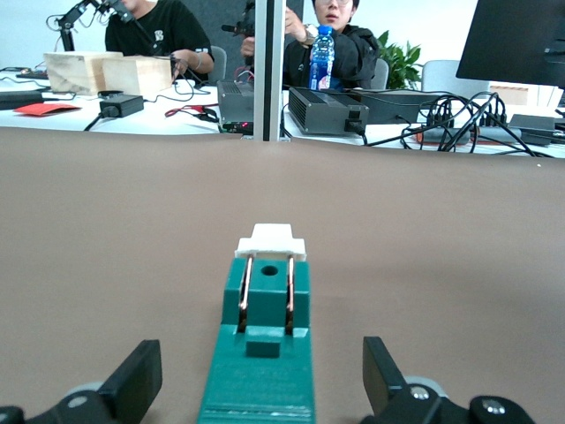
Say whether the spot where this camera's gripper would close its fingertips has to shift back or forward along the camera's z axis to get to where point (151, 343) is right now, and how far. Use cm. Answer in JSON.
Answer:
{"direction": "back", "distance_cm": 2.1}

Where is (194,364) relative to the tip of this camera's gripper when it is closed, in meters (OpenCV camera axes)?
(-0.037, 0.015, 0.012)

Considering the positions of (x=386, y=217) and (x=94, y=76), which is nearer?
(x=386, y=217)

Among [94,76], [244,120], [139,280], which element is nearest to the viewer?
[139,280]

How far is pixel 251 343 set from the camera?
14.0cm

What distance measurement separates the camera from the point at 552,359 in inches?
7.52

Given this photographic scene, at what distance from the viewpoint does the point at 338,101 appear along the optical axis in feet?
2.117

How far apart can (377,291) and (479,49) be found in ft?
2.347

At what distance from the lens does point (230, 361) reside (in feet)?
0.455

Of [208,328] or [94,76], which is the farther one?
[94,76]

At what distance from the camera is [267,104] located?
1.658ft

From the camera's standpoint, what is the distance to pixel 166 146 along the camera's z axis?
507 mm

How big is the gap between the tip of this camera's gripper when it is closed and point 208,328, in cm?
4.9

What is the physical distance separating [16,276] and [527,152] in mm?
733

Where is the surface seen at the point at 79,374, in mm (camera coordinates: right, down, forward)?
(-101, 78, 167)

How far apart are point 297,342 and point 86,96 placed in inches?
37.47

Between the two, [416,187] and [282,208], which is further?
[416,187]

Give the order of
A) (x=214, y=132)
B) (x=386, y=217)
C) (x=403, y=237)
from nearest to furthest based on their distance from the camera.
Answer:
1. (x=403, y=237)
2. (x=386, y=217)
3. (x=214, y=132)

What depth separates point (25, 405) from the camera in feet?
0.500

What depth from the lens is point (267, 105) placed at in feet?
1.661

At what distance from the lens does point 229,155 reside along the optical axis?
47.9cm

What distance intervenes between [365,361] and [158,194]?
28.2 cm

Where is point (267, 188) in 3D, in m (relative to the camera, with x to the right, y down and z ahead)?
(-0.019, -0.031, 0.384)

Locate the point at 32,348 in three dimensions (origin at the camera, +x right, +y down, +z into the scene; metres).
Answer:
(-0.134, 0.070, 0.179)

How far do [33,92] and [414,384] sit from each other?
919mm

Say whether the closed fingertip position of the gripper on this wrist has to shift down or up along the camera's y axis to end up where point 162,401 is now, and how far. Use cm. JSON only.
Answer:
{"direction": "down", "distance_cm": 2.4}

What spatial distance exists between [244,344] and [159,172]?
0.317m
